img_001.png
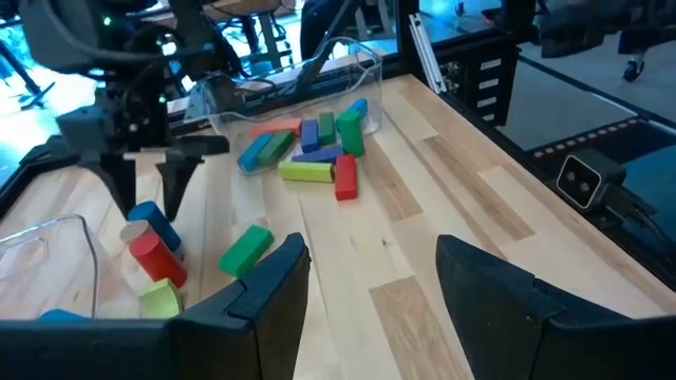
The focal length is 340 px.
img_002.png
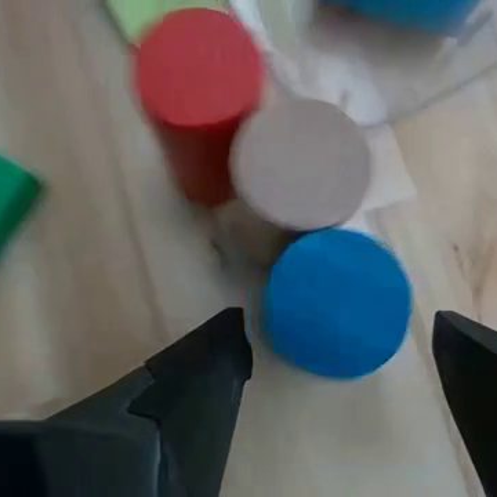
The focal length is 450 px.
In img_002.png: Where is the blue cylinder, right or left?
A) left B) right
B)
